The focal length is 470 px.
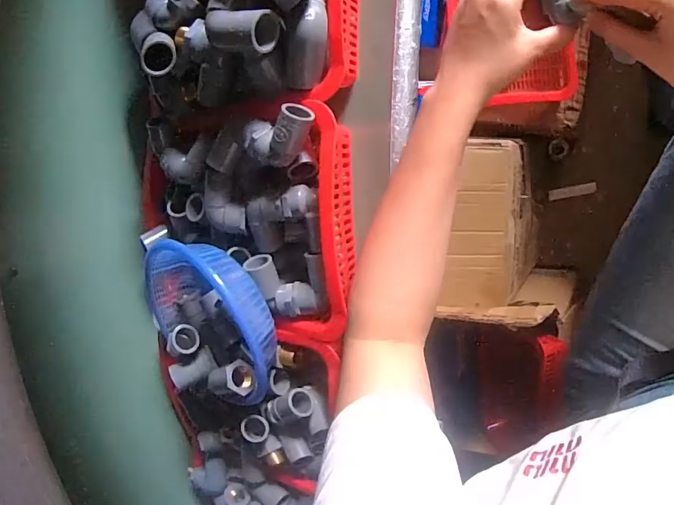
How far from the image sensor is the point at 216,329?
43.8 centimetres

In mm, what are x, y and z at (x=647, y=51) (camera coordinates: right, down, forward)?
(221, -149, 260)

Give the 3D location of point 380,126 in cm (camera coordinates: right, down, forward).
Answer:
(3.7, -11.4, 41.2)

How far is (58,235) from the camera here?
0.491 meters

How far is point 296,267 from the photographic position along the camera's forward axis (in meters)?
0.443

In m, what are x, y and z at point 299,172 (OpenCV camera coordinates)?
(-0.033, -0.068, 0.399)

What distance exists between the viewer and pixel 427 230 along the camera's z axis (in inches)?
14.19

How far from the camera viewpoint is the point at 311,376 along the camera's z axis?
0.468 m

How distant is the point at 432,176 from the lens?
353mm

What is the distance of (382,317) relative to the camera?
1.198 feet

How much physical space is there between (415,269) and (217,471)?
38.3 centimetres

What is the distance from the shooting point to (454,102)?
339mm

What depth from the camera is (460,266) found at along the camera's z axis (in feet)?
2.356
